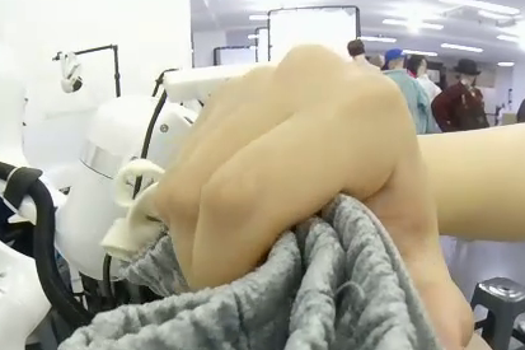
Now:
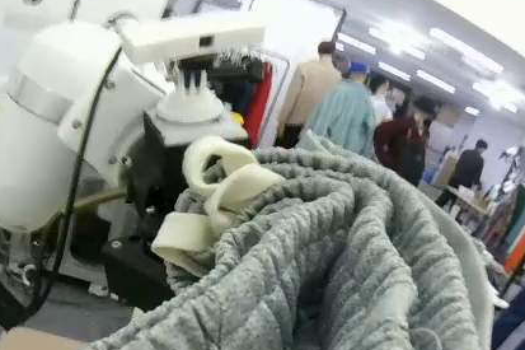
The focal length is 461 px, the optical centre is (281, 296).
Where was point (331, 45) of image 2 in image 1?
[358, 43]
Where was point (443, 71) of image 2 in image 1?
[465, 35]
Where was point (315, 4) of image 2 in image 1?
[328, 10]
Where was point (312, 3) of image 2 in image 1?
[324, 10]
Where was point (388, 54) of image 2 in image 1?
[409, 37]
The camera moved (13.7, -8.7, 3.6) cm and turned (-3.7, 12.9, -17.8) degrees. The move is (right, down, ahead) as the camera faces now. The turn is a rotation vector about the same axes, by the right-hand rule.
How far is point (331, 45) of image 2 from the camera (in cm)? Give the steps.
Same point in image 1: (358, 43)
Lens distortion: too large to triangulate
Depth by eye ≈ 372.3 cm
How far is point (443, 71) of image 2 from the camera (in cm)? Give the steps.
Same point in image 1: (465, 35)
Lens distortion: too large to triangulate
Depth by eye ≈ 508.6 cm
